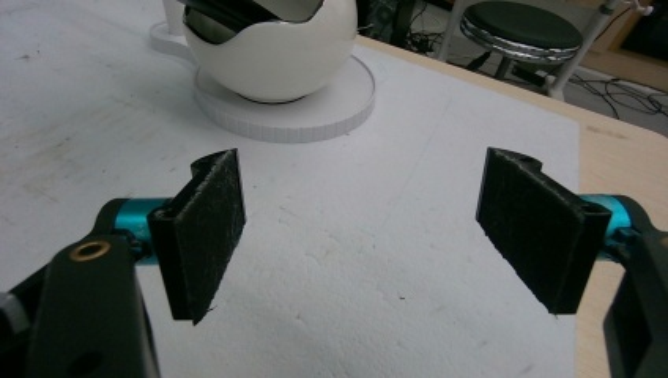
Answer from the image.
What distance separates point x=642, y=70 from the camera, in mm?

Roughly 1982 millimetres

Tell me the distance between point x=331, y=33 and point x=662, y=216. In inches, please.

Roughly 11.9 inches

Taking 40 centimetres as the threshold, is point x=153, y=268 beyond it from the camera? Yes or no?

No

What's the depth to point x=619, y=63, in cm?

Roughly 201.0 centimetres

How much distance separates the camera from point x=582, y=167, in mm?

Roughly 314 millimetres

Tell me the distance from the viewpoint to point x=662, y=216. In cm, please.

Roughly 27.8 centimetres

